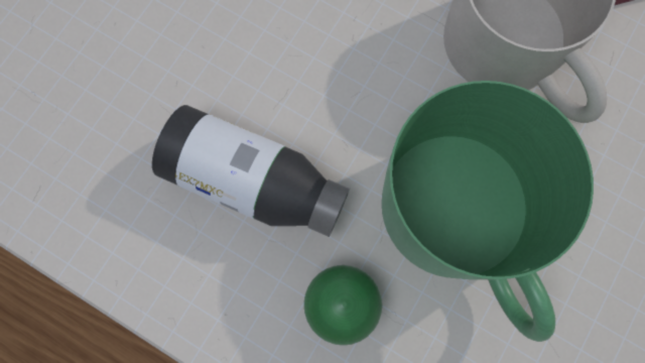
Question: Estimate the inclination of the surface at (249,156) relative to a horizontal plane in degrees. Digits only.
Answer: 13

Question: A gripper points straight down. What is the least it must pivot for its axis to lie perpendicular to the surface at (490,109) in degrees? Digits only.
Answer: 87

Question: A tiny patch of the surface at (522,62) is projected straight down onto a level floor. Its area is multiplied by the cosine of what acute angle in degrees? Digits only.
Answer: 89

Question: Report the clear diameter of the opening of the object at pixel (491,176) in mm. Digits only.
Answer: 94

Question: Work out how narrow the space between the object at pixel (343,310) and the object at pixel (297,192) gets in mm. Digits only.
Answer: 16

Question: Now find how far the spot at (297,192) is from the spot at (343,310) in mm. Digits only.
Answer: 66

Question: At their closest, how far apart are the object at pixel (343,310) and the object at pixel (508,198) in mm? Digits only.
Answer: 23

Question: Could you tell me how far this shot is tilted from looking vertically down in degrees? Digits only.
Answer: 13

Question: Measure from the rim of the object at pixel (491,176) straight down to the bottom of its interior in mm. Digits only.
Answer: 75

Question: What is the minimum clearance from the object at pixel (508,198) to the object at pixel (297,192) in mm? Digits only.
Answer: 19

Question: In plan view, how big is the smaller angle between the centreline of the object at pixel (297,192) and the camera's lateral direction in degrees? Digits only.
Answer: 24

